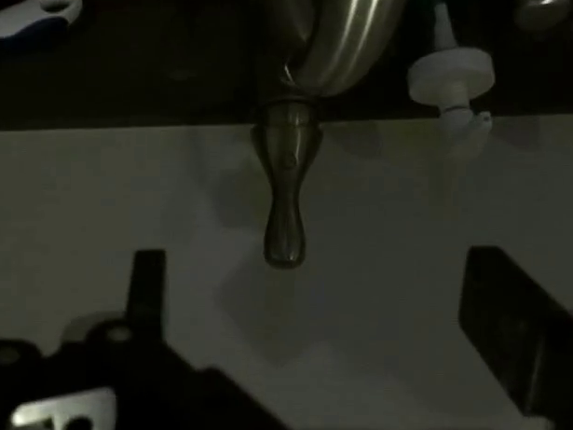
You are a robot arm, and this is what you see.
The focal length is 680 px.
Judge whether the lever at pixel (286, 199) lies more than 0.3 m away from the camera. yes
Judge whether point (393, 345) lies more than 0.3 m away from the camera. yes
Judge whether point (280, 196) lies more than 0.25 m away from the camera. yes
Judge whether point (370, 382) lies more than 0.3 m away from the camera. yes
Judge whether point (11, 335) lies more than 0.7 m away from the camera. no
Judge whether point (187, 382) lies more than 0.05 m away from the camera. yes
